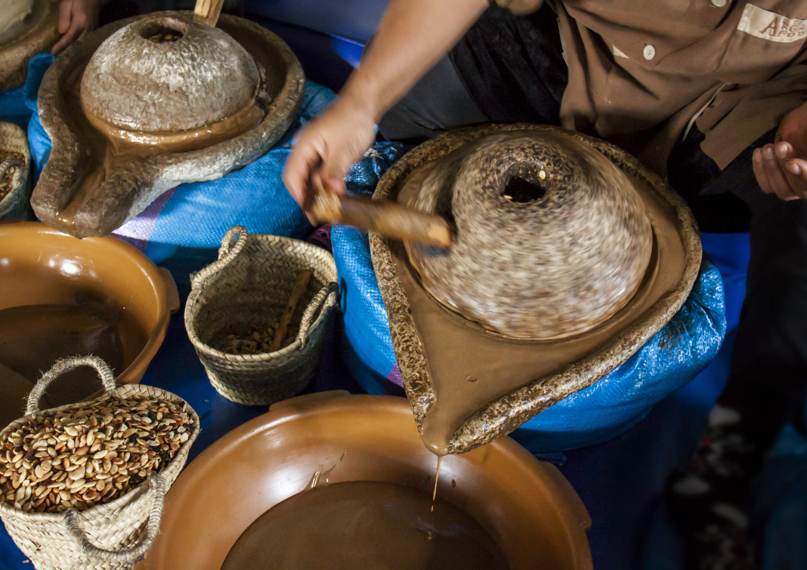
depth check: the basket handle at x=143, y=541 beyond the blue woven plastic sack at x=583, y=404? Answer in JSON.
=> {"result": false}
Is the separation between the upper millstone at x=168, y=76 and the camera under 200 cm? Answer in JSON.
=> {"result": true}
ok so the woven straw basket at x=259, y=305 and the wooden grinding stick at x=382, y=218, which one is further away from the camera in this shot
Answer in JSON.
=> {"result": "woven straw basket"}
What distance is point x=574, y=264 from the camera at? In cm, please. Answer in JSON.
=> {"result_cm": 79.6}
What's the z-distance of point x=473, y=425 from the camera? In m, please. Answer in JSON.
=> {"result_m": 0.740}
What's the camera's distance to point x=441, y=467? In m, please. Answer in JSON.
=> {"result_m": 0.934}
